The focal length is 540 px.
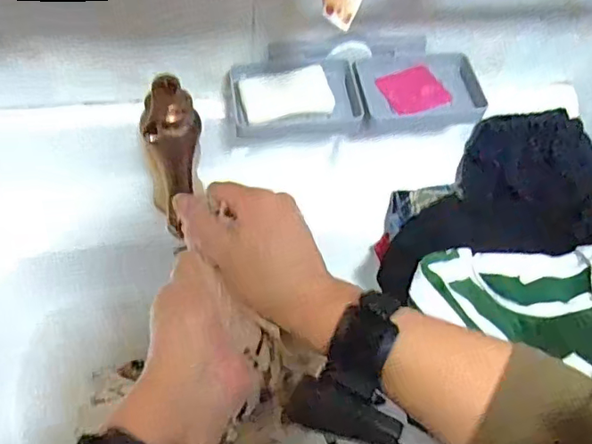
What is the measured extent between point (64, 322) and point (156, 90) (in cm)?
34.2

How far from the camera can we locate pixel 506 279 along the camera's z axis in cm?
62.4

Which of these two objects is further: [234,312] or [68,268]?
[68,268]

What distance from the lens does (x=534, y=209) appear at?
66.3 centimetres

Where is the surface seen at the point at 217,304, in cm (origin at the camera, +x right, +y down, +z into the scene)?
(-4.9, 5.2, 34.2)

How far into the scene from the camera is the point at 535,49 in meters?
0.653

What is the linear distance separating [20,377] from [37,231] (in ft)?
0.565

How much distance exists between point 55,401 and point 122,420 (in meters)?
0.442

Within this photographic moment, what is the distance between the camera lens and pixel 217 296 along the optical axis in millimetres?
346

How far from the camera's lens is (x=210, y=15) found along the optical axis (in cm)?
59.4

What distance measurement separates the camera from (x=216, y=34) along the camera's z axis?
0.601 metres

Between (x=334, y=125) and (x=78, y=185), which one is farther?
(x=78, y=185)

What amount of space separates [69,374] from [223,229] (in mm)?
432

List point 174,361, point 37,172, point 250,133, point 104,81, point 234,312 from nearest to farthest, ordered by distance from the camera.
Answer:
1. point 174,361
2. point 234,312
3. point 250,133
4. point 104,81
5. point 37,172

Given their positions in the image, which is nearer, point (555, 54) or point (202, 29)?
point (202, 29)

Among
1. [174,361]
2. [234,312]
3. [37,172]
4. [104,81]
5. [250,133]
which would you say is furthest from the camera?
[37,172]

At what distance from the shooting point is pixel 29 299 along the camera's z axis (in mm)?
656

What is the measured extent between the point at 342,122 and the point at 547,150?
0.899 ft

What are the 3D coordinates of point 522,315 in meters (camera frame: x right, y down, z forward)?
(0.251, 0.103, 0.603)

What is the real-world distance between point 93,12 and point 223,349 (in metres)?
0.430

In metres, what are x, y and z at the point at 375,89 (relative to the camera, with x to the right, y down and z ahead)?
(0.084, -0.140, 0.574)

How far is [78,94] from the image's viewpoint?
1.951ft

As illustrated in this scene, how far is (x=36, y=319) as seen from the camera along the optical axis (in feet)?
2.159
